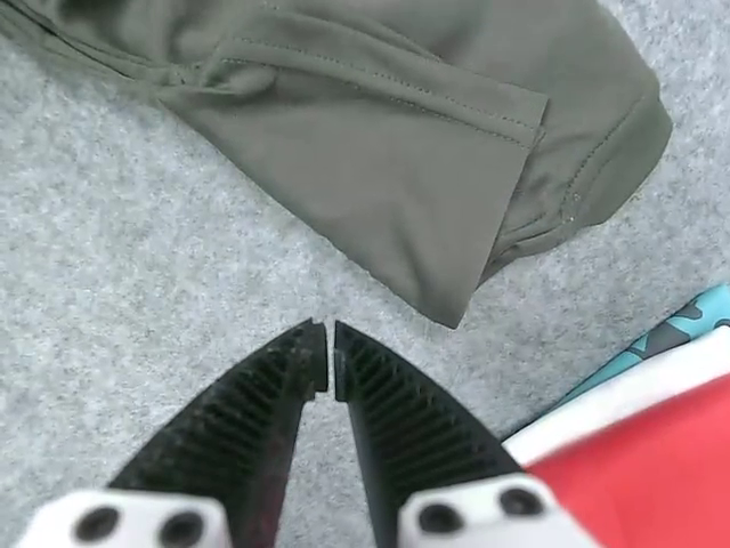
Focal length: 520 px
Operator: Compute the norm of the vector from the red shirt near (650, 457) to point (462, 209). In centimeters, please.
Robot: 12.2cm
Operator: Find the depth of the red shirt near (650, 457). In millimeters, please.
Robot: Roughly 203mm.
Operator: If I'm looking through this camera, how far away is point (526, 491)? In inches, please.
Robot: It's about 3.1in away.
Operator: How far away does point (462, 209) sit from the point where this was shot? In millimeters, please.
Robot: The camera is 209mm from point (462, 209).
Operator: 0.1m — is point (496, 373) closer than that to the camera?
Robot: Nope
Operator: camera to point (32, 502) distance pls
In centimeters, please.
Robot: 22.5cm or so.
